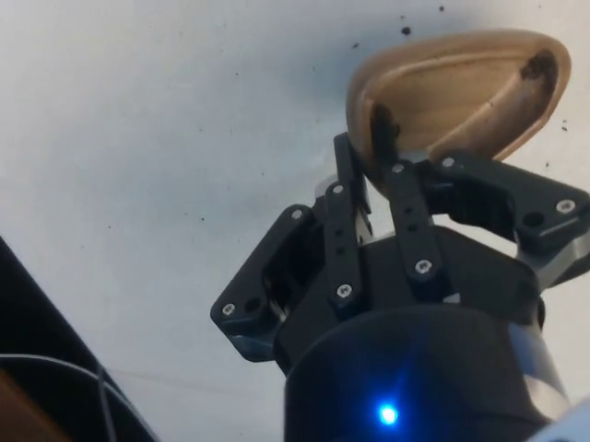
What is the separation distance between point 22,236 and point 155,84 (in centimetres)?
21.1

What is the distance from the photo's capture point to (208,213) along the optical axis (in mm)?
421

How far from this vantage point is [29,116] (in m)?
0.371

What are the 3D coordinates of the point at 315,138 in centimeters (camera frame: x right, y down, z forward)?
(1.2, -5.9, 35.7)

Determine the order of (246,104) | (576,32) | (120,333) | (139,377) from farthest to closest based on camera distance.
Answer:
(139,377) > (120,333) > (246,104) > (576,32)

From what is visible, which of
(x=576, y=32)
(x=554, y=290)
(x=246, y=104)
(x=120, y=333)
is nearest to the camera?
(x=576, y=32)

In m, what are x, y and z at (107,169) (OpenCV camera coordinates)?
(-0.134, -0.043, 0.399)

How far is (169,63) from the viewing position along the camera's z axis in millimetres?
329

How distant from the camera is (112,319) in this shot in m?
0.554

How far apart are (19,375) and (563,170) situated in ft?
2.366

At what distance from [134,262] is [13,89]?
0.174 metres

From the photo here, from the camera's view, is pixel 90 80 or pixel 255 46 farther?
pixel 90 80

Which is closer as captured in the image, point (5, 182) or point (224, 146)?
point (224, 146)

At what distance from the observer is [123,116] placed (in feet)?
1.189

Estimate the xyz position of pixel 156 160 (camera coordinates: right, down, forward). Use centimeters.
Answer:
(-9.7, -4.9, 38.8)

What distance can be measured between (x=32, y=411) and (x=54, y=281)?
0.427 meters

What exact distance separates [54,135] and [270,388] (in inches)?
14.48

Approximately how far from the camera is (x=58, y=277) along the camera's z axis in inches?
20.00

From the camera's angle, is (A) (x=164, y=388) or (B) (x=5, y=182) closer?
(B) (x=5, y=182)

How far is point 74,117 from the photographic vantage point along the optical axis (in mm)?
368

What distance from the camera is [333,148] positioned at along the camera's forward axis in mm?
362

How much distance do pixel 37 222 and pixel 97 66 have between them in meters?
0.172

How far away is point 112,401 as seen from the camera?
0.706 m
